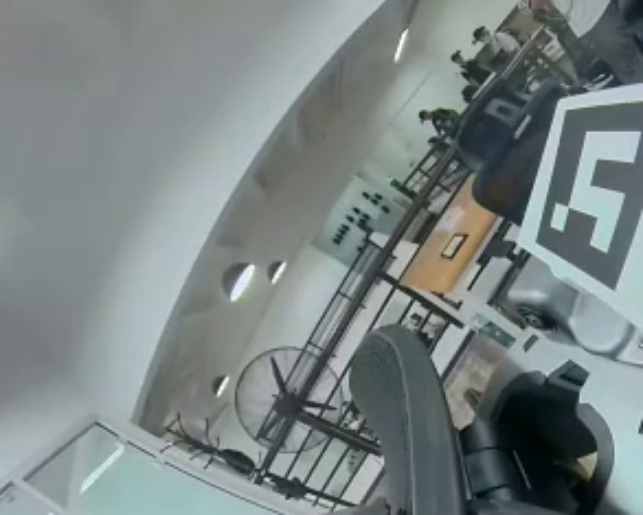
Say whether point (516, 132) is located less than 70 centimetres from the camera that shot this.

No

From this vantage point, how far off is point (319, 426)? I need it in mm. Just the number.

2341

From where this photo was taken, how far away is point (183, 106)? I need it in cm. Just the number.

260

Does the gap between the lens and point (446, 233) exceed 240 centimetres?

No

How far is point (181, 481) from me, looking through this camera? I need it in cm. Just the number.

221

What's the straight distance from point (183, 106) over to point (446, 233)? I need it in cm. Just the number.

218

